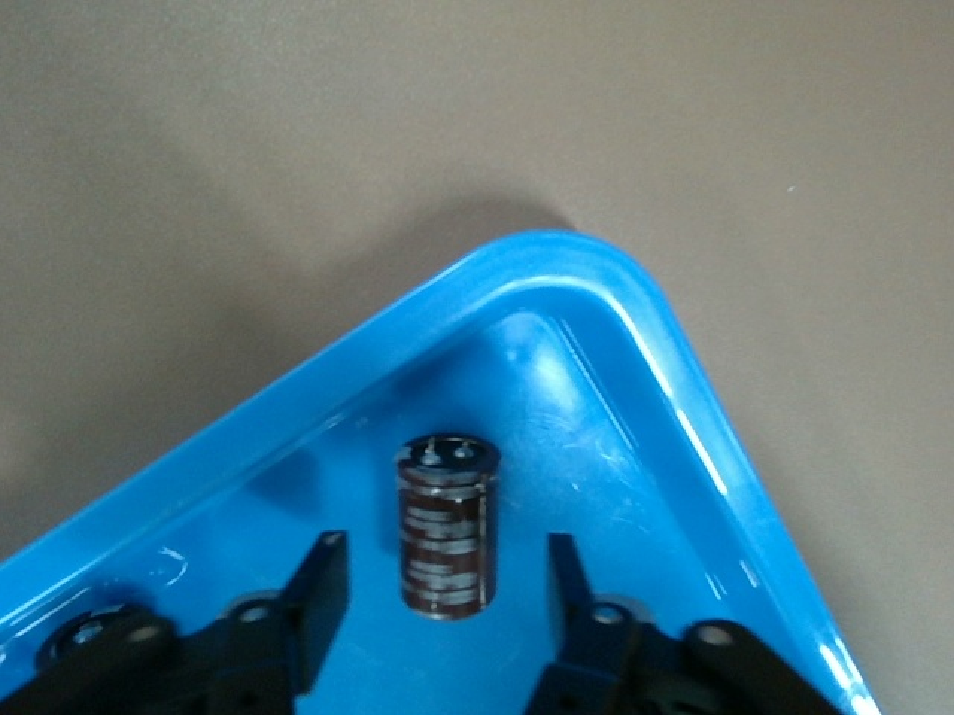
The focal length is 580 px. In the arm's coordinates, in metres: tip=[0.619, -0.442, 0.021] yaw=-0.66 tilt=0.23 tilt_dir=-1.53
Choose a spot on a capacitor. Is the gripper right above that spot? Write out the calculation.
Capacitor: pixel (447, 520)
Where the gripper would land: (445, 581)
Offset right in the image: about 0.000 m
Offset up in the image: about 0.026 m
Image right, in the arm's axes = (cos(yaw), sin(yaw)) = (cos(-0.66), sin(-0.66)) = (0.790, -0.613)
Image up, in the arm's axes = (-sin(yaw), cos(yaw)) = (0.613, 0.790)
Move = offset right * image right + offset up * image up = 0.000 * (0.790, -0.613) + 0.026 * (0.613, 0.790) = (0.016, 0.021) m
Target = tip + move = (0.619, -0.442) + (0.016, 0.021) = (0.635, -0.421) m
Distance to move = sqrt(0.016^2 + 0.021^2) = 0.026 m
Lined up (within 0.02 m)? 0.026 >= 0.02, so no
